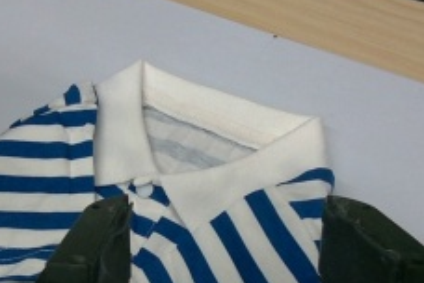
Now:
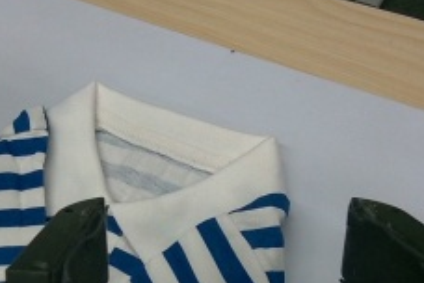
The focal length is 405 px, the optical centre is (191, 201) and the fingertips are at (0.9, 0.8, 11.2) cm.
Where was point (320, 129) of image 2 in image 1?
[364, 111]
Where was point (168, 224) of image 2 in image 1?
[215, 195]
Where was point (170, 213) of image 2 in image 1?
[216, 185]
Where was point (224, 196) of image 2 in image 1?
[269, 171]
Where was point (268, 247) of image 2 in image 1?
[316, 217]
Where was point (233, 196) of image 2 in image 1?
[278, 171]
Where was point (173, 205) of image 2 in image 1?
[220, 178]
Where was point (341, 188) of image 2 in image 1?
[384, 167]
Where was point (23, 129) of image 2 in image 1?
[73, 101]
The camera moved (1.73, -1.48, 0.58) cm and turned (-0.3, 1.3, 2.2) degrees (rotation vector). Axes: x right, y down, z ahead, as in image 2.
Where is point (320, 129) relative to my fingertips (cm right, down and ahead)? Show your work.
Same point in image 1: (364, 111)
Lens distortion: small
Corrected for the turn = (364, 111) rotated by (0.3, -1.3, -2.2) degrees = (350, 103)
Parallax in x = 350 - 320 = 30 px
Pixels from centre = 350 - 191 = 159 px
Depth = (focal length × move right - pixels from centre × move ahead) / parallax = (405 × 1.73 - 159 × 0.58) / 30 = (700.65 - 92.22) / 30 = 608.43 / 30 = 20.3 cm
Right of the camera = (x - centre x) × depth / focal length = (320 - 191) × 20.3 / 405 = 6.5 cm
Down from the camera = (y - centre y) × depth / focal length = (129 - 201) × 20.3 / 405 = -3.6 cm
Offset = (right, down, depth) - fingertips = (6.5, -3.6, 20.3) - (0.9, 0.8, 11.2) = (5.6, -4.4, 9.1) cm
Between the fingers? no
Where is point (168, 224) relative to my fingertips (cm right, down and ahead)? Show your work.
Same point in image 1: (215, 195)
Lens distortion: small
Corrected for the turn = (215, 195) rotated by (0.3, -1.3, -2.2) degrees = (206, 192)
Parallax in x = 206 - 168 = 38 px
Pixels from centre = 206 - 191 = 15 px
Depth = (focal length × move right - pixels from centre × move ahead) / parallax = (405 × 1.73 - 15 × 0.58) / 38 = (700.65 - 8.7) / 38 = 691.95 / 38 = 18.2 cm
Right of the camera = (x - centre x) × depth / focal length = (168 - 191) × 18.2 / 405 = -1.0 cm
Down from the camera = (y - centre y) × depth / focal length = (224 - 201) × 18.2 / 405 = 1.0 cm
Offset = (right, down, depth) - fingertips = (-1.0, 1.0, 18.2) - (0.9, 0.8, 11.2) = (-1.9, 0.2, 7.0) cm
Between the fingers? no
